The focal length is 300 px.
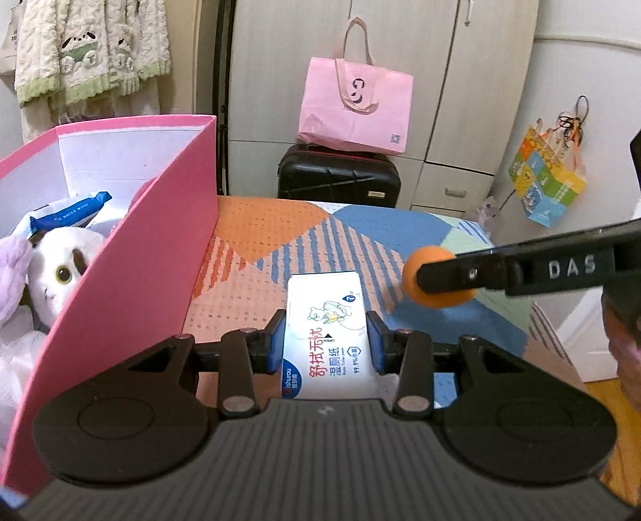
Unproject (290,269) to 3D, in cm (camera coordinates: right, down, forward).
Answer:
(-2.9, 1.9, 25.5)

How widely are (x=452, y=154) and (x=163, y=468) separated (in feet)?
3.77

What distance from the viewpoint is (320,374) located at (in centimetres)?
12.1

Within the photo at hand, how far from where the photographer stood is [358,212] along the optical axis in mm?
348

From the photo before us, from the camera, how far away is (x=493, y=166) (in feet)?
3.37

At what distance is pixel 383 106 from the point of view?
77.6 cm

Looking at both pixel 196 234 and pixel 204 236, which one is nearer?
pixel 196 234

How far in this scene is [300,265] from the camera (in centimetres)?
26.1

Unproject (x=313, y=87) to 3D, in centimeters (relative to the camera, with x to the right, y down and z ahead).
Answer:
(-2.9, -45.1, 75.9)

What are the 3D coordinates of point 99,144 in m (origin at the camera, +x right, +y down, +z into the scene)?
(-0.230, -0.105, 0.229)

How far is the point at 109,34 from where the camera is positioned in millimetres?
512

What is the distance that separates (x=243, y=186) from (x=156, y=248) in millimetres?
946

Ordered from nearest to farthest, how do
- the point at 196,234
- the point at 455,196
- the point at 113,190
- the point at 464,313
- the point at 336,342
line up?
the point at 336,342
the point at 196,234
the point at 464,313
the point at 113,190
the point at 455,196

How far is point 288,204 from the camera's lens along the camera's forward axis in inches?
13.30

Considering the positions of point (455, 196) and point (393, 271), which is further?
point (455, 196)

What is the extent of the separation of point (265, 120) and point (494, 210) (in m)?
0.93

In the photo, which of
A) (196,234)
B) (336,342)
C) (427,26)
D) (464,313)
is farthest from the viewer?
(427,26)

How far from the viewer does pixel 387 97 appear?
0.77 meters

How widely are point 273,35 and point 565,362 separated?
991mm

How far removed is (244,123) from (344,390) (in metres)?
0.95

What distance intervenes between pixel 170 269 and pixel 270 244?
0.13 meters

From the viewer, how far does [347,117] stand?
2.563 ft

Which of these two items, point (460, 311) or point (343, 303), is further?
point (460, 311)
